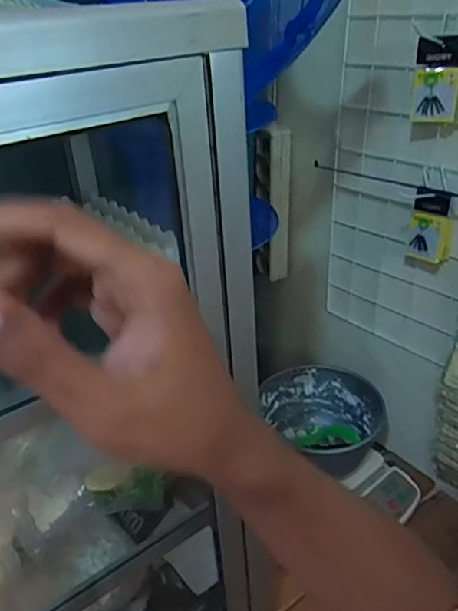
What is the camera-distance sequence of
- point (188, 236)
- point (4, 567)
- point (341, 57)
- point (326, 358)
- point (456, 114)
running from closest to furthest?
point (188, 236) → point (4, 567) → point (456, 114) → point (341, 57) → point (326, 358)

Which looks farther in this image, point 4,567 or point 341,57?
point 341,57

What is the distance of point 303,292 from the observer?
939 mm

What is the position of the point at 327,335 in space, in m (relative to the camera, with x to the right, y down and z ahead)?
(0.174, 0.052, 0.937)

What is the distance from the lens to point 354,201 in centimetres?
79.5

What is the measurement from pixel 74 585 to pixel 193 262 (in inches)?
16.81

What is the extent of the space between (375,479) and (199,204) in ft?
2.04

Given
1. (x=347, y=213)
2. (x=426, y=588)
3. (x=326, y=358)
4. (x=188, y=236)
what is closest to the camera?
(x=426, y=588)

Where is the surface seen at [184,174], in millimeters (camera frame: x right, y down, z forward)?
(-30, -87, 345)

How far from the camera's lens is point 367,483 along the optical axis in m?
0.82

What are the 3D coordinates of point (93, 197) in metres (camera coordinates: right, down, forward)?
(-0.152, -0.121, 0.581)

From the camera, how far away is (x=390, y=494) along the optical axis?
803mm

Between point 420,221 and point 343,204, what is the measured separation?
0.458 ft

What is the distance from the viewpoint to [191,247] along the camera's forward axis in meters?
0.37

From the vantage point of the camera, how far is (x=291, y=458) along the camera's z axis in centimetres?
24.2

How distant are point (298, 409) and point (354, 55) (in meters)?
0.56

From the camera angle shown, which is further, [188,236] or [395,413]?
[395,413]

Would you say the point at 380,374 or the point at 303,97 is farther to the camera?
the point at 380,374

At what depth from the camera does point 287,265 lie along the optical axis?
0.94m

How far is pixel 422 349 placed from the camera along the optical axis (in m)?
0.81

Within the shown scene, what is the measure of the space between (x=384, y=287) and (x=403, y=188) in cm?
16.6

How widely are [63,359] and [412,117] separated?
61.3 cm

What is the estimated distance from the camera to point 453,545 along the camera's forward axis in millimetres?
771
